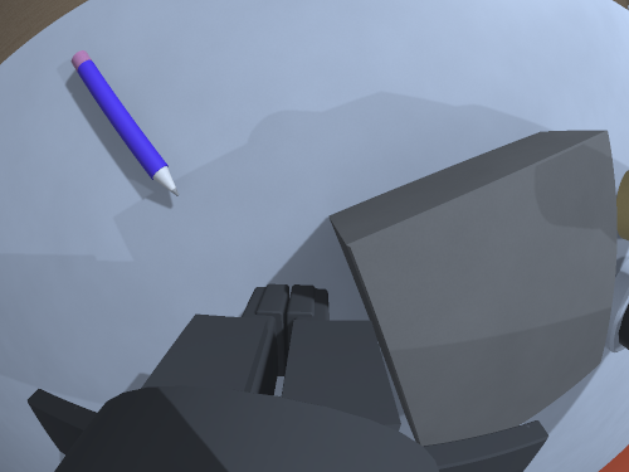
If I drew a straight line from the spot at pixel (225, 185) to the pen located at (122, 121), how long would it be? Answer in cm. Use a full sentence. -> A straight line from the spot at pixel (225, 185) to the pen located at (122, 121) would be 5.7 cm long.
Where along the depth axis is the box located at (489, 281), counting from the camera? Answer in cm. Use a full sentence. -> The depth at the box located at (489, 281) is 8.9 cm.
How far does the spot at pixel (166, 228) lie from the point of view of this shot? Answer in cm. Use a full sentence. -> Measured from the camera, the spot at pixel (166, 228) is 12.7 cm away.
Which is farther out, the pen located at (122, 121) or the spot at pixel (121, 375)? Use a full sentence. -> Out of the pen located at (122, 121) and the spot at pixel (121, 375), the one further from the camera is the spot at pixel (121, 375).
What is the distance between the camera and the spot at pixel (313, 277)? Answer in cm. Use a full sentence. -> In this image, the depth of the spot at pixel (313, 277) is roughly 13.7 cm.
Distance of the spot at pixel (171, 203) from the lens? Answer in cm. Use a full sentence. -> The spot at pixel (171, 203) lies at roughly 12.4 cm from the camera.
